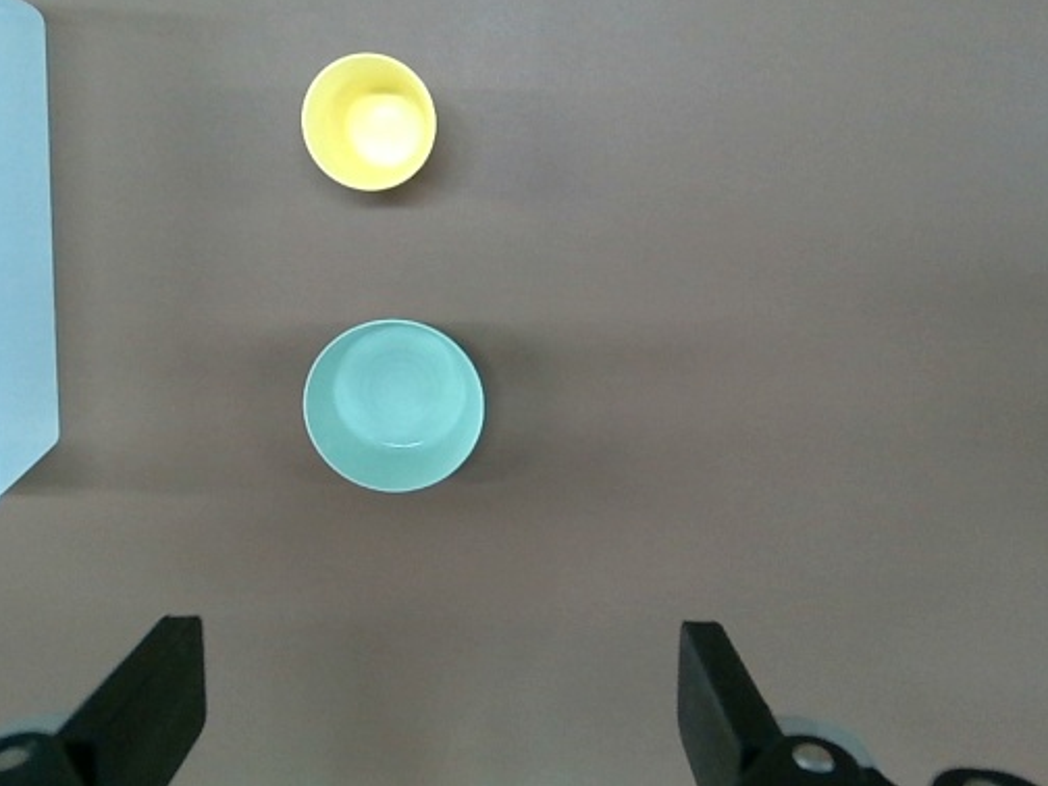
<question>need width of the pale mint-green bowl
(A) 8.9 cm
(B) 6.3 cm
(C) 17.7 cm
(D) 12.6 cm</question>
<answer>D</answer>
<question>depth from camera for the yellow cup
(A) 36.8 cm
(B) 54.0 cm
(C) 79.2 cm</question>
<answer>B</answer>
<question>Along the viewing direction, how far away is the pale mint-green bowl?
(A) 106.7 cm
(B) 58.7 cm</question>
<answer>B</answer>
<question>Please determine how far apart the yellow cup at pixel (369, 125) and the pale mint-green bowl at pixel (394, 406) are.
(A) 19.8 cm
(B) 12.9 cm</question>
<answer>A</answer>
